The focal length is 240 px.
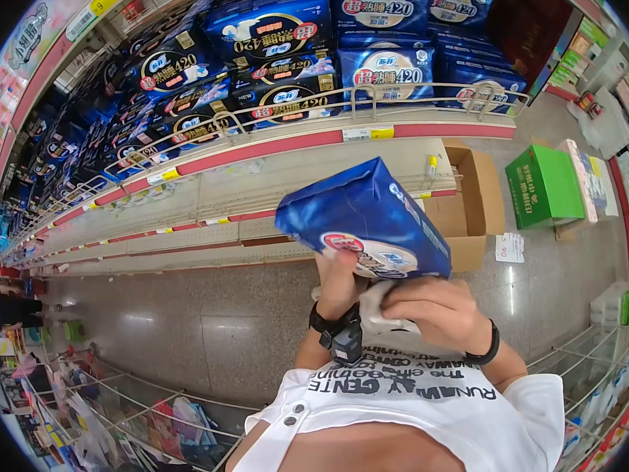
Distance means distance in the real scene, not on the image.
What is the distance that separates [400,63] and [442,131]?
5.25 inches

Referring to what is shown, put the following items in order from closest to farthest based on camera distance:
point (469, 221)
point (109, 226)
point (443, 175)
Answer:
point (443, 175)
point (109, 226)
point (469, 221)

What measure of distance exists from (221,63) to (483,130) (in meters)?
0.442

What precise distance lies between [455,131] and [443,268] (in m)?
0.267

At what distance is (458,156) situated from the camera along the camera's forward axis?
4.210 feet

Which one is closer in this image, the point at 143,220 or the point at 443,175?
the point at 443,175

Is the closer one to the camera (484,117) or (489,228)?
(484,117)

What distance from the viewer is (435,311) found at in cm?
18.1

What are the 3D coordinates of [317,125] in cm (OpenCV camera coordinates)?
(0.3, -16.6, 33.3)

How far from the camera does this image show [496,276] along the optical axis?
1255 millimetres

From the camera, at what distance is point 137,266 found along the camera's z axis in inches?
54.86

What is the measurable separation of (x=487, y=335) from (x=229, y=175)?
730 millimetres

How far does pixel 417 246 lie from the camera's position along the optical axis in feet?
0.533

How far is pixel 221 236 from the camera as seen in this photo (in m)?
1.003

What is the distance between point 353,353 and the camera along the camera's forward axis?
0.249m

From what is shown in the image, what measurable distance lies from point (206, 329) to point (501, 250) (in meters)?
2.073

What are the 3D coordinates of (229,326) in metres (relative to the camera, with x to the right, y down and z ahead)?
(-0.554, 0.592, 1.424)

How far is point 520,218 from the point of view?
121.1cm

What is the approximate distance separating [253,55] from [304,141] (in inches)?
6.04

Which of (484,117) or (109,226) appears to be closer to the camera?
(484,117)

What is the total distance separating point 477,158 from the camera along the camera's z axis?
1160 mm

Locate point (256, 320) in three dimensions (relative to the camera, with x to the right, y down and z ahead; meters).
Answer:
(-0.371, 0.540, 1.438)

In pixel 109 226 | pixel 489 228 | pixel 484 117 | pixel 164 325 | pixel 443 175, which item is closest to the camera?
pixel 484 117
